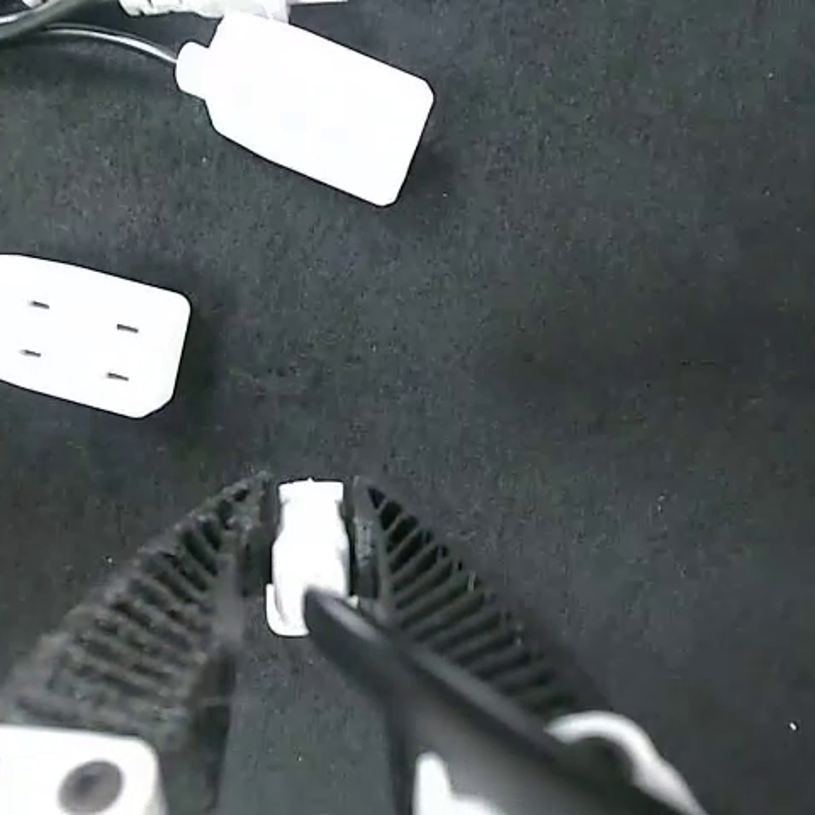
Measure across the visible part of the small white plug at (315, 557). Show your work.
Physical size ≈ 1.2 cm
Endpoints: (272, 557), (350, 557)
Size in pixels = 350 - 272 = 78 px
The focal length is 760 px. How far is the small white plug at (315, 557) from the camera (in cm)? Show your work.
Distance = focal length * physical size / size in pixels = 760 * 1.2 / 78 = 11.7 cm
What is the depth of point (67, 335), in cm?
17.9
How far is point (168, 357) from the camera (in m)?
0.182
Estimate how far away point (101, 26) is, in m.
0.186
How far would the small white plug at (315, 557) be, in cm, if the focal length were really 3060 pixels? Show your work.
Distance = focal length * physical size / size in pixels = 3060 * 1.2 / 78 = 47.1 cm
